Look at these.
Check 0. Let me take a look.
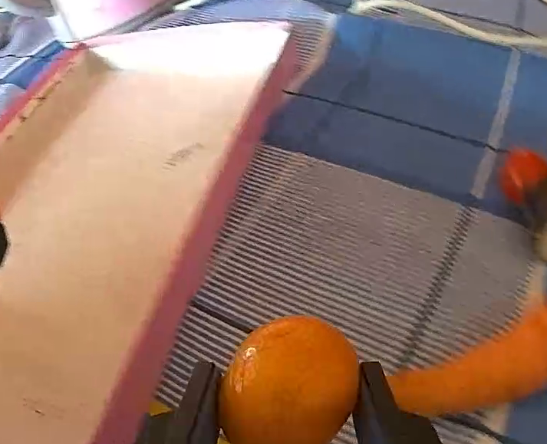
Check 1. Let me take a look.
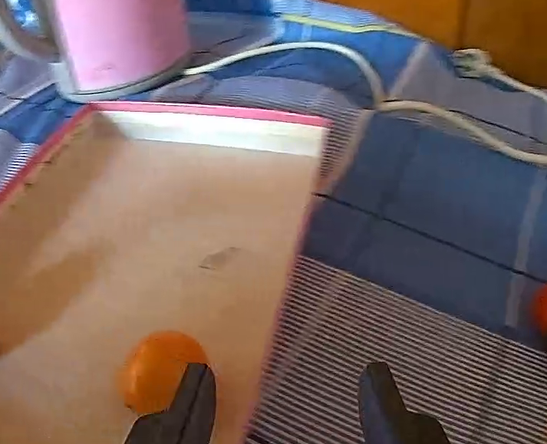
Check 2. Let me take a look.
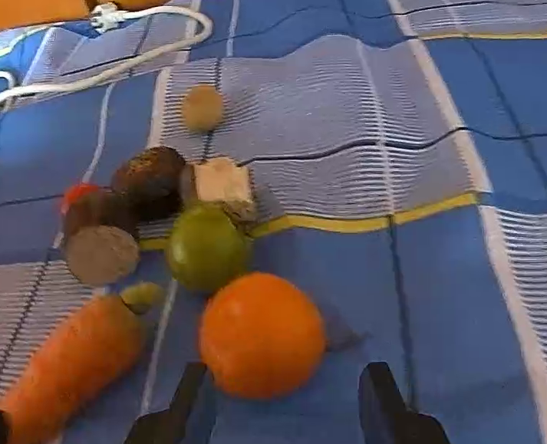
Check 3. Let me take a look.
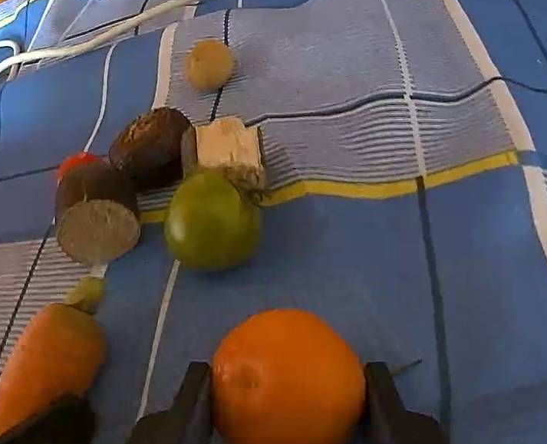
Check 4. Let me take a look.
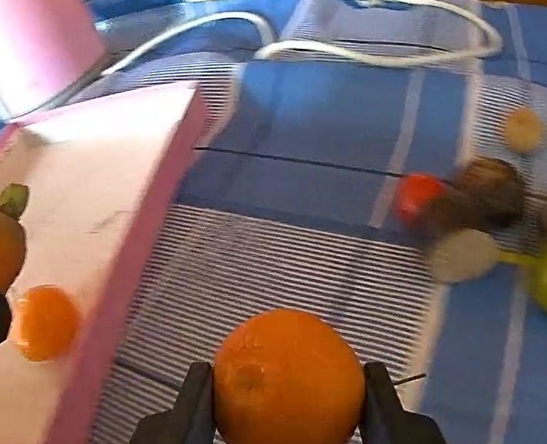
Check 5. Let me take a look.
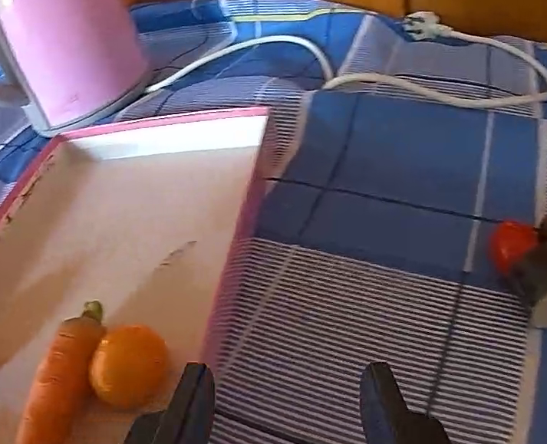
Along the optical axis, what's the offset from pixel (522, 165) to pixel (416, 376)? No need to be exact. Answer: -8 centimeters
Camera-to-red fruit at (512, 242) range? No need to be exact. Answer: 21 centimeters
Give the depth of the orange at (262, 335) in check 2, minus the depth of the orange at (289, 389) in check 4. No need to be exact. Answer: 4 centimeters
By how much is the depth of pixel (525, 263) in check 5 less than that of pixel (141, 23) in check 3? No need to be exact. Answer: 8 centimeters
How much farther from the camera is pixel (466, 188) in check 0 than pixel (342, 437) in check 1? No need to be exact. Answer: 4 centimeters
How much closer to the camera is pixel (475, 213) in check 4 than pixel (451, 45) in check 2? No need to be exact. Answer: 8 centimeters
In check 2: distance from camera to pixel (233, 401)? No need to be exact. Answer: 15 centimeters
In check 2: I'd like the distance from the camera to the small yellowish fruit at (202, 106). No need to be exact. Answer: 26 centimeters
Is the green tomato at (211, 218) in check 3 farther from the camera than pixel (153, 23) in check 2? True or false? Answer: false
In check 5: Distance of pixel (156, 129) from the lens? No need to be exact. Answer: 34 centimeters
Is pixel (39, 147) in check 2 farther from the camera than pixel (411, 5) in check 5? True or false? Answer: false
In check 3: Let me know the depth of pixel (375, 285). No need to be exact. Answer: 14 centimeters
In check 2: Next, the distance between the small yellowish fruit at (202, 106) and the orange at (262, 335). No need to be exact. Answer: 16 centimeters
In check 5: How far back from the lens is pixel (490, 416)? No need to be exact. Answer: 17 centimeters
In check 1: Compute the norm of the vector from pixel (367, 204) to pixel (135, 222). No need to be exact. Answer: 14 centimeters
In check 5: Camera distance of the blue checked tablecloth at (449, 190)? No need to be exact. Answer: 28 centimeters
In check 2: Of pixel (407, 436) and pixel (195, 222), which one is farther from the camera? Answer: pixel (195, 222)
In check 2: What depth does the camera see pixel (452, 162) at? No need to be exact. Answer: 20 centimeters
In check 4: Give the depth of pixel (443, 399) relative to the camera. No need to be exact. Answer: 17 centimeters
